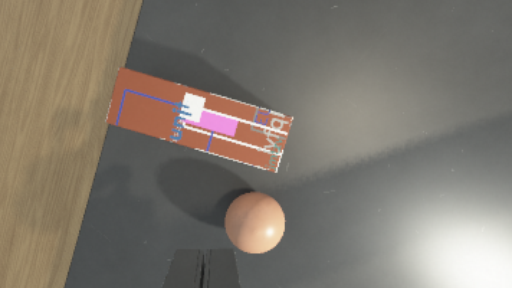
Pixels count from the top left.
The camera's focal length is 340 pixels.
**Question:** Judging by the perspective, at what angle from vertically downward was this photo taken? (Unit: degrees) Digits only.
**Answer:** 4

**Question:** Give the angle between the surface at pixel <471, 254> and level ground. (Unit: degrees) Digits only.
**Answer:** 0

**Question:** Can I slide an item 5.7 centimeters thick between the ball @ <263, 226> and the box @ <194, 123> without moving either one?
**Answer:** No

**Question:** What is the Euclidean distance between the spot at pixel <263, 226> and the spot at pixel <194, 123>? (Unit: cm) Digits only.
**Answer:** 10.7

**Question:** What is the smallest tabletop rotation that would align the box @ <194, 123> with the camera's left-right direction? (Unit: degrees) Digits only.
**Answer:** 17

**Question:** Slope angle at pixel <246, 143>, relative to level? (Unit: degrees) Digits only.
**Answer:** 0

